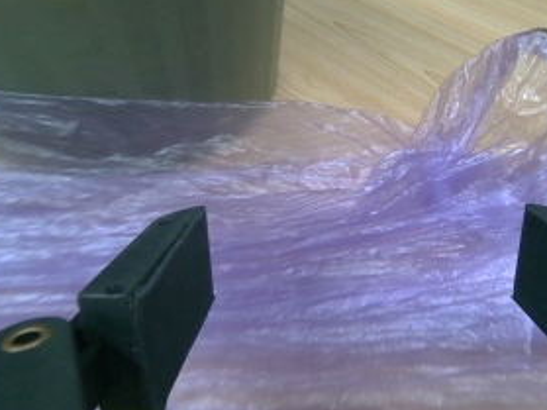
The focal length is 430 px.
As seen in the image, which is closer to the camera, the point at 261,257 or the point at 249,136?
the point at 261,257

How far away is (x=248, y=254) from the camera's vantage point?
6.76 inches

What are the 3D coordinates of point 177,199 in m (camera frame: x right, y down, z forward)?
(-0.041, -0.003, 0.190)

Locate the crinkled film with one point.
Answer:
(351, 285)

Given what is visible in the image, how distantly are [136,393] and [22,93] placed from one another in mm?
167

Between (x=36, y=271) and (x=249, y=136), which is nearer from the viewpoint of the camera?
(x=36, y=271)

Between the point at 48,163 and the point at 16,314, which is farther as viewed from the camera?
the point at 48,163

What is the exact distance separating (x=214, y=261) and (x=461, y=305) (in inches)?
3.79

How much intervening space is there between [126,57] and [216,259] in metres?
0.091

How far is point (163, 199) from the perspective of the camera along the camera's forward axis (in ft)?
0.622

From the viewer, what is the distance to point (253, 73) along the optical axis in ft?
0.687

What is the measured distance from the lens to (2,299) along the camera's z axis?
0.163 meters

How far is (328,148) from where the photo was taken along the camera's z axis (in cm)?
20.9

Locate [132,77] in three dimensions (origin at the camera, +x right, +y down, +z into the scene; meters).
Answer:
(-0.060, -0.055, 0.190)

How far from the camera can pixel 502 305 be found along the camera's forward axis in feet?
0.508

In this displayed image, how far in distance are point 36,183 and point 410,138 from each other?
0.571 ft

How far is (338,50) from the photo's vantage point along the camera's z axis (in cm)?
26.3

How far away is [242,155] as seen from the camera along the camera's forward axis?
205 mm
